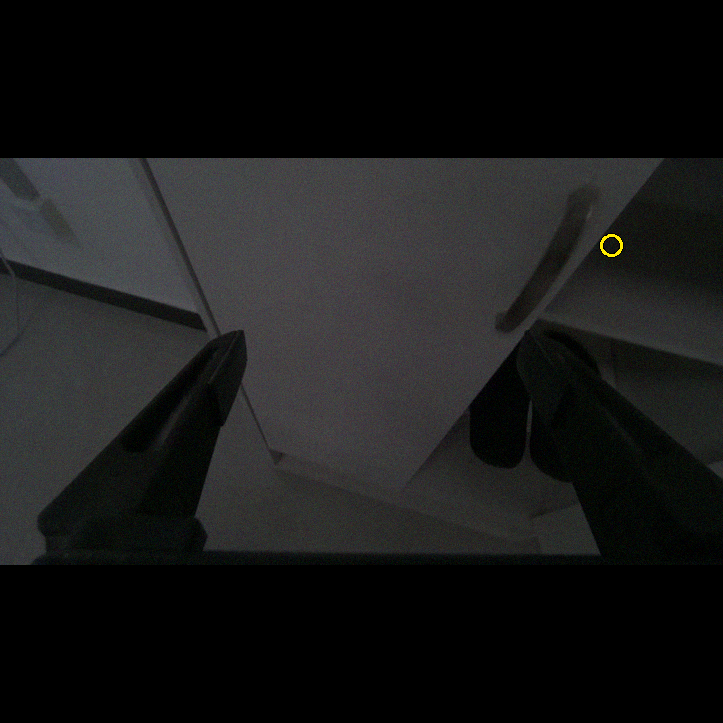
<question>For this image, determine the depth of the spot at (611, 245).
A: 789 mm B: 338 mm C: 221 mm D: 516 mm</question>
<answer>B</answer>
